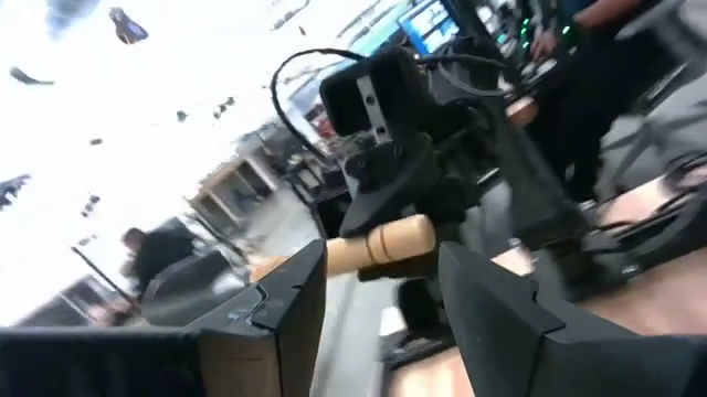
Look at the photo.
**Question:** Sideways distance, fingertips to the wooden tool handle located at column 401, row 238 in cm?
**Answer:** right 1.0

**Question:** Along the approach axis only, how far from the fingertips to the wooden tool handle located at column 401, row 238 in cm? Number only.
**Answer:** 4.6

